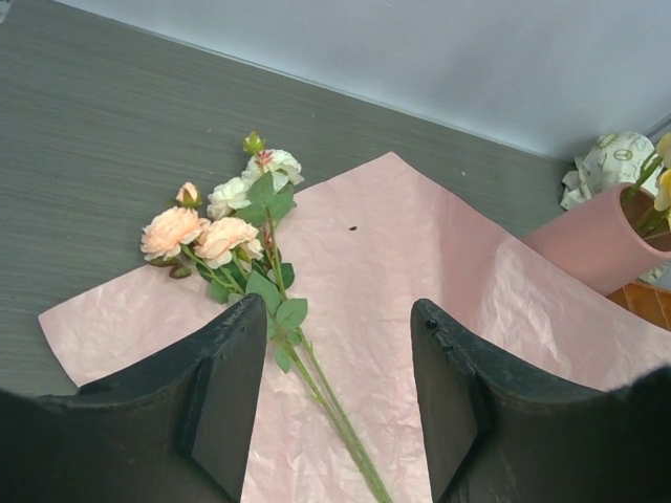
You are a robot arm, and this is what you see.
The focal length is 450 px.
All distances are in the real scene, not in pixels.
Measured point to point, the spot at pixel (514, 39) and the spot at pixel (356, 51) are 25.2 cm apart.
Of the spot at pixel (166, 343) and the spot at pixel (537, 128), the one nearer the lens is the spot at pixel (166, 343).
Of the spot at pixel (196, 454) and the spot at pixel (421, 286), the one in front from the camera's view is the spot at pixel (196, 454).
